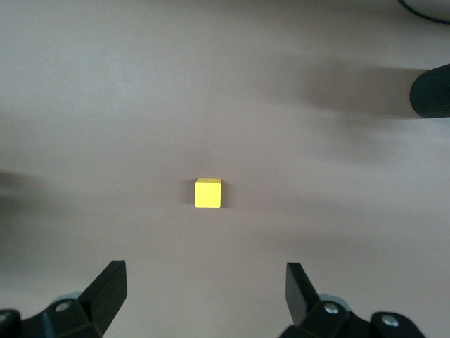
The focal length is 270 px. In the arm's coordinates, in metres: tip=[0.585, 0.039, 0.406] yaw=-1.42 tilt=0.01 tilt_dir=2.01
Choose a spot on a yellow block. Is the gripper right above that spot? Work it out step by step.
Yellow block: pixel (207, 193)
Spot straight below the gripper: (221, 175)
Error right in the picture ≈ -0.029 m
Error up in the picture ≈ -0.029 m
Picture right, in the arm's axes = (cos(yaw), sin(yaw)) = (cos(-1.42), sin(-1.42)) = (0.150, -0.989)
Picture up, in the arm's axes = (-sin(yaw), cos(yaw)) = (0.989, 0.150)
Move = error right × picture right + error up × picture up = -0.029 × (0.150, -0.989) + (-0.029) × (0.989, 0.150) = (-0.033, 0.024) m
New position = tip + move = (0.585, 0.039) + (-0.033, 0.024) = (0.552, 0.063) m
Distance to move = √((-0.033)² + 0.024²) = 0.041 m
Lined up (within 0.02 m)? 0.041 ≥ 0.02, so no
